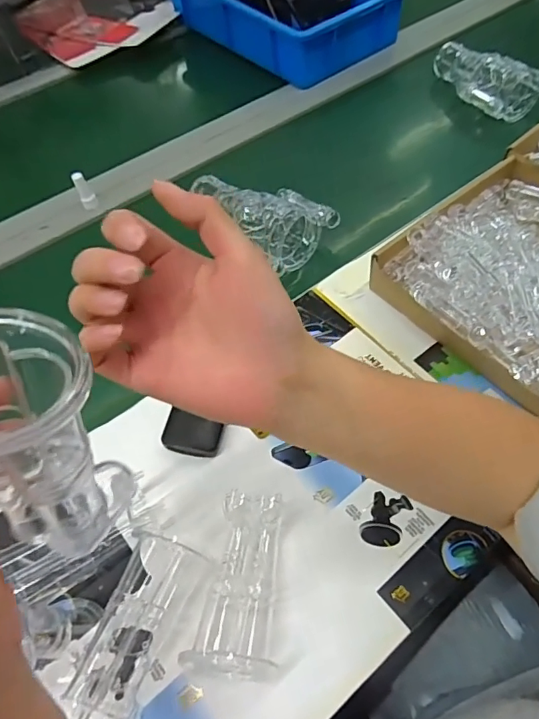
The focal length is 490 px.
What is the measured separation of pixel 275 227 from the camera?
59.6cm

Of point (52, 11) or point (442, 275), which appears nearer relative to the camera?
point (442, 275)

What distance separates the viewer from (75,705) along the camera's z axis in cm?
33.6

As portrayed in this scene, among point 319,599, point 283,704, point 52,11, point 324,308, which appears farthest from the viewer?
point 52,11

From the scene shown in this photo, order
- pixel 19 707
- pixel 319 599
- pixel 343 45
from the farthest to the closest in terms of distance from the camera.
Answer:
pixel 343 45
pixel 319 599
pixel 19 707

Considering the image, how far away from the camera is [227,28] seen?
0.927m

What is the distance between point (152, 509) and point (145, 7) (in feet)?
3.625

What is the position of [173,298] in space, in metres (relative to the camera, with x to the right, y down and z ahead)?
(-0.047, -0.030, 0.256)

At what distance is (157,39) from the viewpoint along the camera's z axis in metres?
1.015

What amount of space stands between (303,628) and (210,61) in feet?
3.618

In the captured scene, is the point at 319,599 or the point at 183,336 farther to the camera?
the point at 319,599

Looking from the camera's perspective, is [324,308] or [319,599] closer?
[319,599]

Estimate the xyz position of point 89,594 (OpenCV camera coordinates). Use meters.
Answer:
(-0.152, 0.203, 0.424)

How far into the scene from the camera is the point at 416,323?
558 millimetres

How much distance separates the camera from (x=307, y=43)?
818 mm

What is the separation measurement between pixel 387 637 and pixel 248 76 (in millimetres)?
1086

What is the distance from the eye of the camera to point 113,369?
0.255 m

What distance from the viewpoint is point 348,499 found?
0.443 m

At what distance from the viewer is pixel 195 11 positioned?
0.967 metres

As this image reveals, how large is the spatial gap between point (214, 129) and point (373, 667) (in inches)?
30.77

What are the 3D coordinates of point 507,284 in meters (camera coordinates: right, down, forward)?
(0.250, -0.076, 0.486)

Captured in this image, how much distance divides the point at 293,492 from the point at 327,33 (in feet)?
2.498

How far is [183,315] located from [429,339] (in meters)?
0.372
